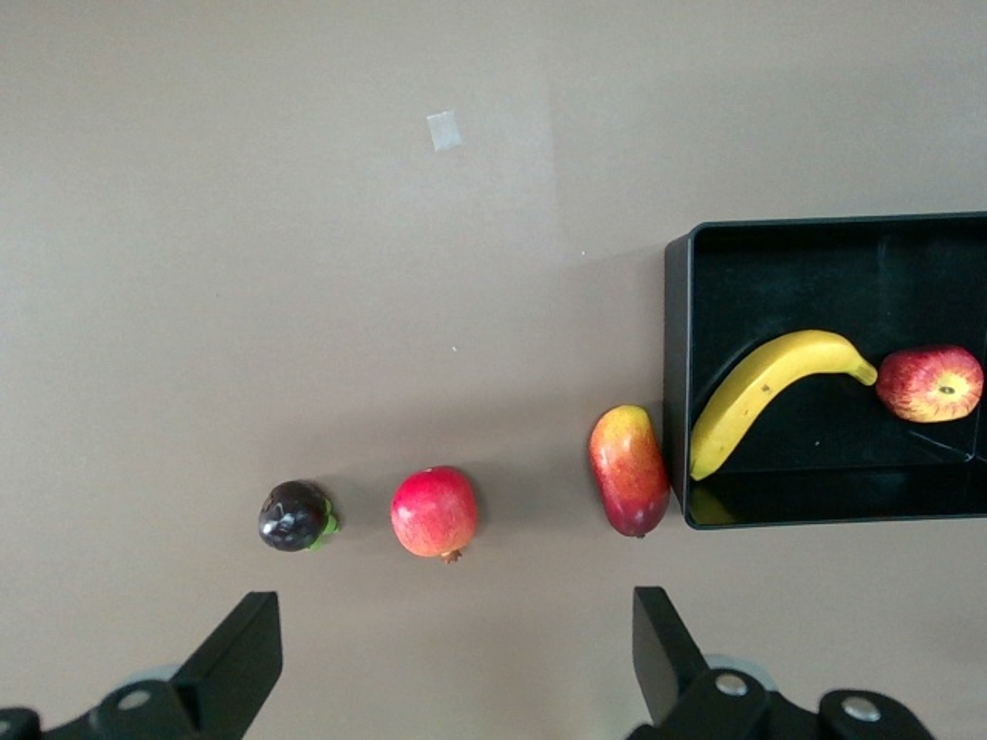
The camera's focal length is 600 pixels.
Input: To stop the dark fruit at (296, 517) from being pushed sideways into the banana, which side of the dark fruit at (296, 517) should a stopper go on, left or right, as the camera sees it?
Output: right
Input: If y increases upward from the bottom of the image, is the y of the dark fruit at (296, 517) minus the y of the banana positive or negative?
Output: negative
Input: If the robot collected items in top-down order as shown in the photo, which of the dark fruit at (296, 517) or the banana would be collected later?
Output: the dark fruit
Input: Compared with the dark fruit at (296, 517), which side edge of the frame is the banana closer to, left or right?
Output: right
